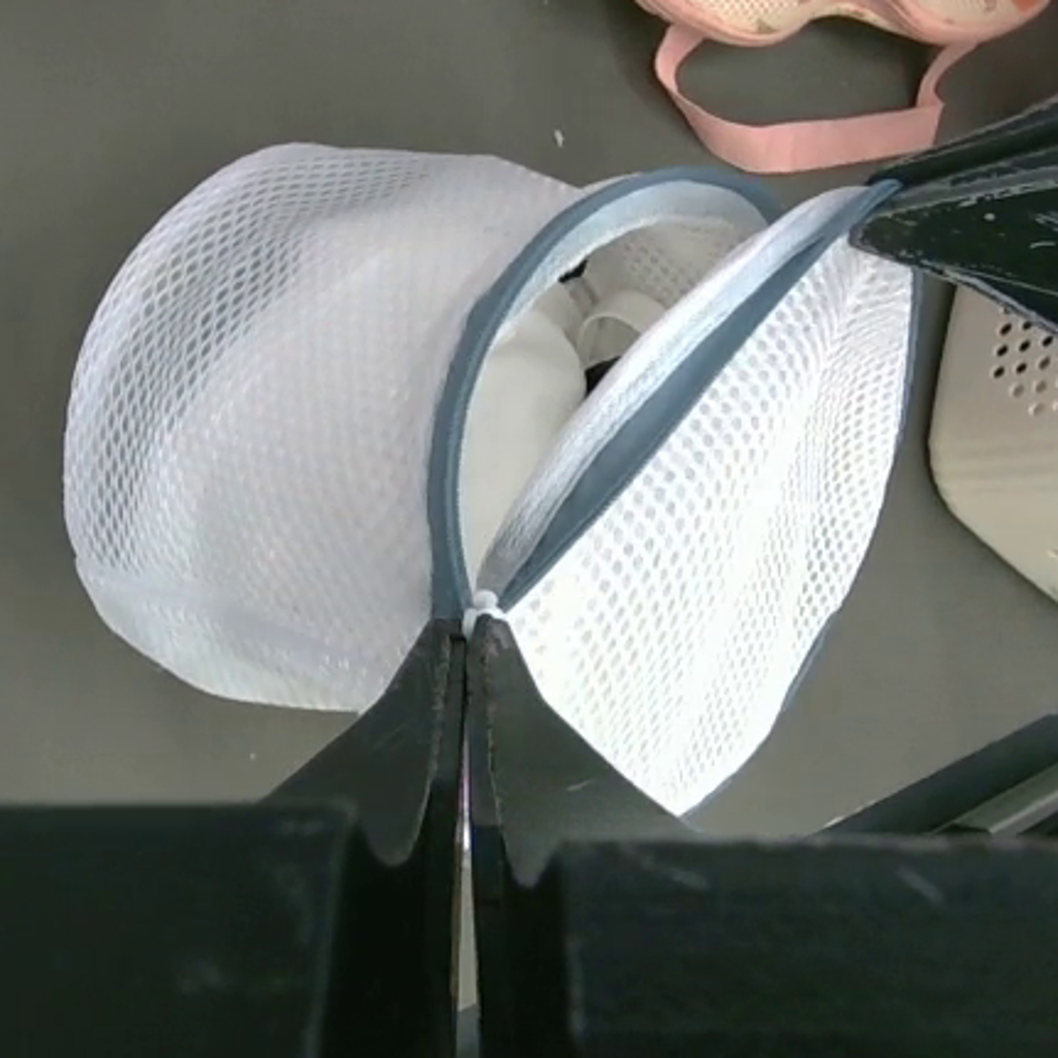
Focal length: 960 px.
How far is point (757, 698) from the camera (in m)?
0.220
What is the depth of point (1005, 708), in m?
0.483
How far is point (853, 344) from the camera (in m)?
0.219
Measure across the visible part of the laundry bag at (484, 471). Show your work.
Actual size ≈ 19.6 cm
Opposite edges: (67, 431), (878, 509)
Size in pixels = √((878 − 67)² + (509 − 431)²) = 815 px
